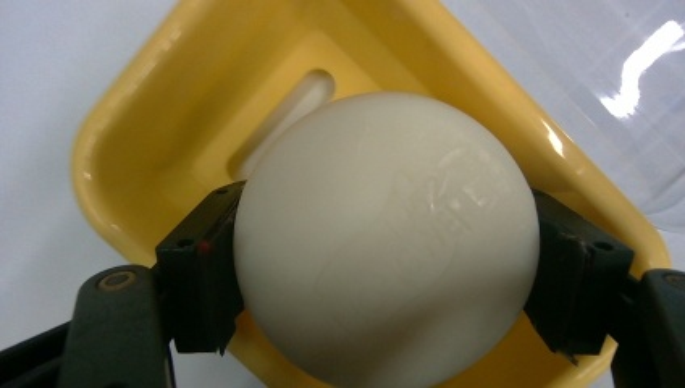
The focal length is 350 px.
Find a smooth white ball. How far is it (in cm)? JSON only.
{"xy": [386, 238], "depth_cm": 6.8}
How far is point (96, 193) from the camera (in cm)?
9.1
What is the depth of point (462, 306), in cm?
7.1
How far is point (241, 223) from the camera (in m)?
0.08
